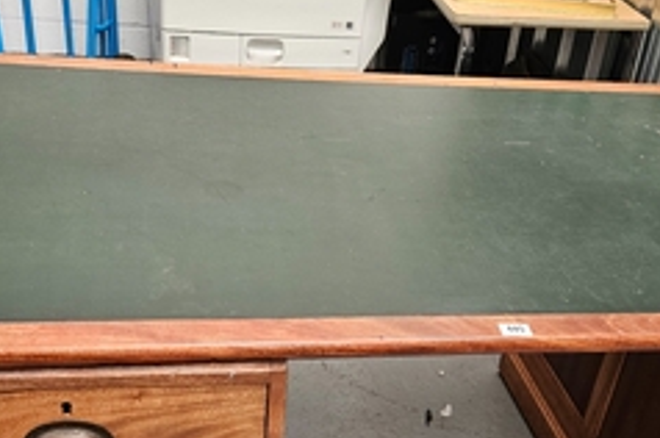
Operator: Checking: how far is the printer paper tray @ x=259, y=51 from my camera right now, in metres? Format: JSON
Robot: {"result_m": 2.947}
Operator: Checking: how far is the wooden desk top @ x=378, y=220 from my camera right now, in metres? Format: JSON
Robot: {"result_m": 1.699}
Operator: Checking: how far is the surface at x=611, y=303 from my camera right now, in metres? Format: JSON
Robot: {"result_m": 1.616}
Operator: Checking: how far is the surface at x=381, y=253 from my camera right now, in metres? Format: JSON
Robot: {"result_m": 1.637}
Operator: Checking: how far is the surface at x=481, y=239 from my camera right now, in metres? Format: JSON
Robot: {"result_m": 1.696}
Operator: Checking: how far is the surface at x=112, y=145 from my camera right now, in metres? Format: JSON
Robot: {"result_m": 1.770}
